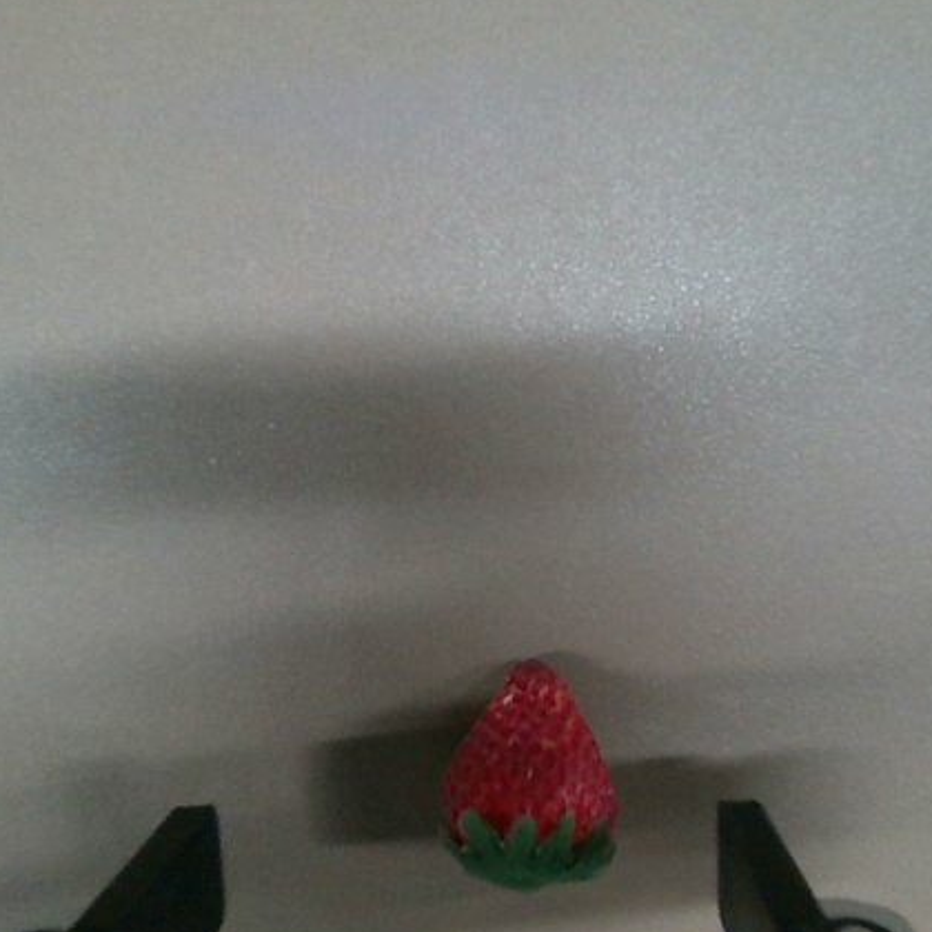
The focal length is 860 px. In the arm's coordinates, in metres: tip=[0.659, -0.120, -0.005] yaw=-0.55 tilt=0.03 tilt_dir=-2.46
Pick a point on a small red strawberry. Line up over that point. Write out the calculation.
Small red strawberry: pixel (529, 788)
Going straight down, the gripper lands at: (470, 817)
Gap right in the image ~ 0.011 m
Gap up in the image ~ 0.018 m
Image right, in the arm's axes = (cos(yaw), sin(yaw)) = (cos(-0.55), sin(-0.55)) = (0.853, -0.523)
Image up, in the arm's axes = (-sin(yaw), cos(yaw)) = (0.523, 0.853)
Move = gap right * image right + gap up * image up = 0.011 * (0.853, -0.523) + 0.018 * (0.523, 0.853) = (0.019, 0.010) m
New position = tip + move = (0.659, -0.120) + (0.019, 0.010) = (0.678, -0.110) m
Length of the move = sqrt(0.019**2 + 0.010**2) = 0.021 m
Lined up before moving (within 0.02 m)? 0.021 >= 0.02, so no
